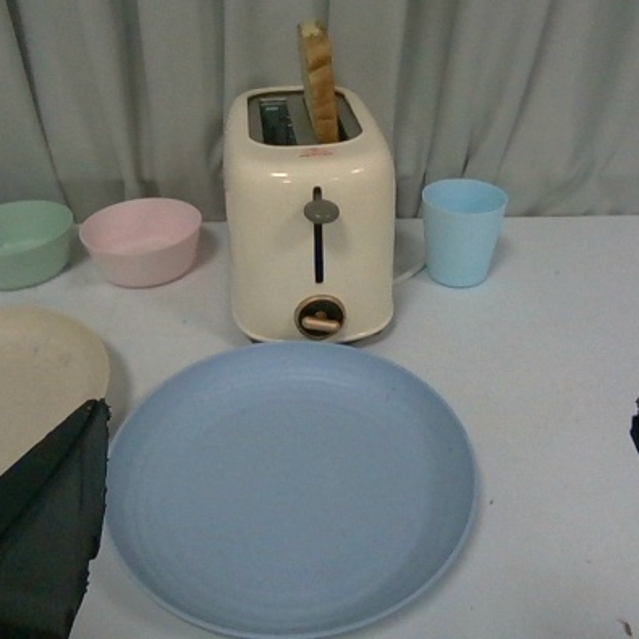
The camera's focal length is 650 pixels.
**For the fingers to point straight at the blue plate located at <290, 484>, how much horizontal and vertical travel is needed? [mm] Positive means left and down.**
(11, 256)

**Teleop check — nudging the hand 400 mm forward, would it still be short of the blue plate located at <290, 484>?**
No

